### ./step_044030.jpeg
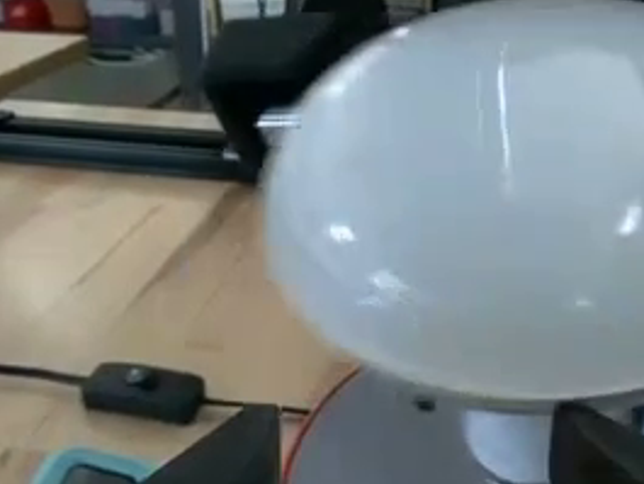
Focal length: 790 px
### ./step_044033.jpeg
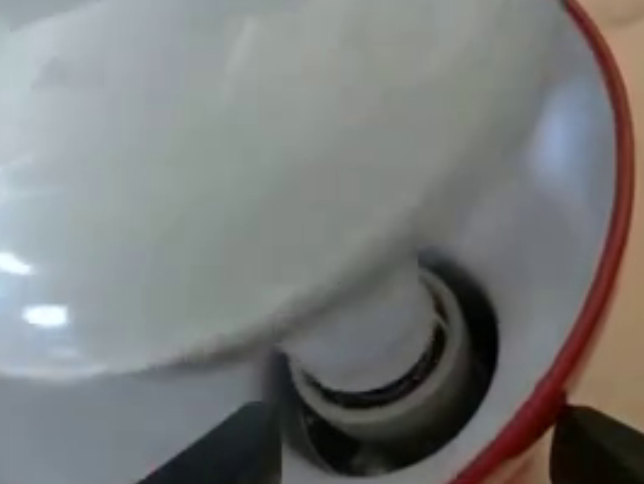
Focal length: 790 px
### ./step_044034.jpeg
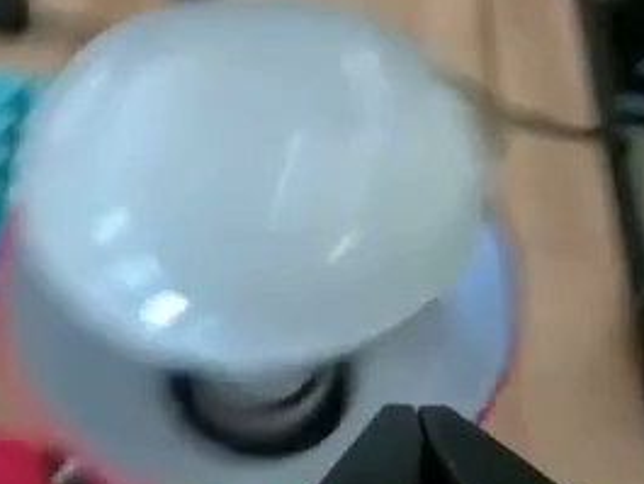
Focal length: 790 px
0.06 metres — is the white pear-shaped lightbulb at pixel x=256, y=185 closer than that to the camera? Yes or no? no
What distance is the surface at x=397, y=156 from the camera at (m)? 0.152 metres
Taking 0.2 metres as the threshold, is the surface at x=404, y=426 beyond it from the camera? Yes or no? no
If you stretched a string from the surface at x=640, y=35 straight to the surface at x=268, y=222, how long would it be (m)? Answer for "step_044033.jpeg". 0.276 metres
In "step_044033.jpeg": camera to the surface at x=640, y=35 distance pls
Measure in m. 0.319 metres
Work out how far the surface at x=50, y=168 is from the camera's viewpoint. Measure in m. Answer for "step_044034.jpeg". 0.152 metres
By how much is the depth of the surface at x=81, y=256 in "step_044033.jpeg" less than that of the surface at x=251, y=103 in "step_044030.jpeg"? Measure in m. 0.127 metres
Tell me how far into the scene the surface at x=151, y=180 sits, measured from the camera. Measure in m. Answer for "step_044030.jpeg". 0.691 metres
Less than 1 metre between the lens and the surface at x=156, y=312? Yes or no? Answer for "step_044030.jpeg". yes
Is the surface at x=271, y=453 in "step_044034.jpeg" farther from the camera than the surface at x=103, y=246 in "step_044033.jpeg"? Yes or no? yes
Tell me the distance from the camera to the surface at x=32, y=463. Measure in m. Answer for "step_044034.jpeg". 0.231 metres
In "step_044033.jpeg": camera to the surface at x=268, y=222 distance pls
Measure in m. 0.092 metres
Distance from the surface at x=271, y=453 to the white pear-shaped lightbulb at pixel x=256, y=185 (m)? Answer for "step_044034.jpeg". 0.104 metres
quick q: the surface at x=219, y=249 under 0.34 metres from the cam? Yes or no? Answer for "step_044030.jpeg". no
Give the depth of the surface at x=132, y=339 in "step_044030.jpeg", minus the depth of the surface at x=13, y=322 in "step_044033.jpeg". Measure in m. 0.374 metres
